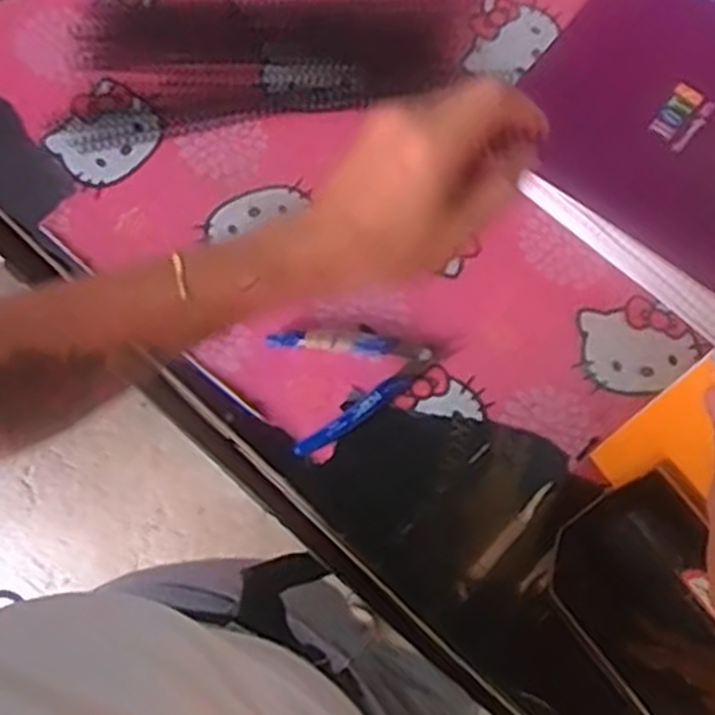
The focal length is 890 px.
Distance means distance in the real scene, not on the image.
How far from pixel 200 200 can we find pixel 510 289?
0.778 ft

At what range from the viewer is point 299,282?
443mm

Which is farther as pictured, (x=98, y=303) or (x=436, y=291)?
(x=436, y=291)

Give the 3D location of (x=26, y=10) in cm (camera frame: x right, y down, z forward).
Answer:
(-25.5, -26.8, 71.4)

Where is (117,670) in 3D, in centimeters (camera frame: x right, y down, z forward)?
(-8.0, 10.5, 30.3)

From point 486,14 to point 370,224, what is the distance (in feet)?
1.195

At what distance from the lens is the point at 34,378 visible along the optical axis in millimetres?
430

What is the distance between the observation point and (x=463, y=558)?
584 mm

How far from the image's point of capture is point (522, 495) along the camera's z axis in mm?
598

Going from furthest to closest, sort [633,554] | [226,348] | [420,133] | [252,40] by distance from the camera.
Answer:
1. [252,40]
2. [226,348]
3. [633,554]
4. [420,133]

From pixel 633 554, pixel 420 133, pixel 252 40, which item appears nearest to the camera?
pixel 420 133

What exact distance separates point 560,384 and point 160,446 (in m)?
1.007

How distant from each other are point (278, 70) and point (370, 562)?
37.5 cm

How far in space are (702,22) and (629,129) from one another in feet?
0.332

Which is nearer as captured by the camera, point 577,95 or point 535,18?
point 577,95

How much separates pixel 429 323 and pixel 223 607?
0.239m

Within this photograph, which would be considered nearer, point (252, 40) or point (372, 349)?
point (372, 349)

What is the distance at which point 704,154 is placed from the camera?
59.9 centimetres

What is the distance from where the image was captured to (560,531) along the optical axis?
22.90 inches

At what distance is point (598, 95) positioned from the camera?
60.6 cm

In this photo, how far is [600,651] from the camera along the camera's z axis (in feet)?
1.868

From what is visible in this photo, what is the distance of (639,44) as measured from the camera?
24.20 inches

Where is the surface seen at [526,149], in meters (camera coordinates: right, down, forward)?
(0.083, -0.102, 0.437)
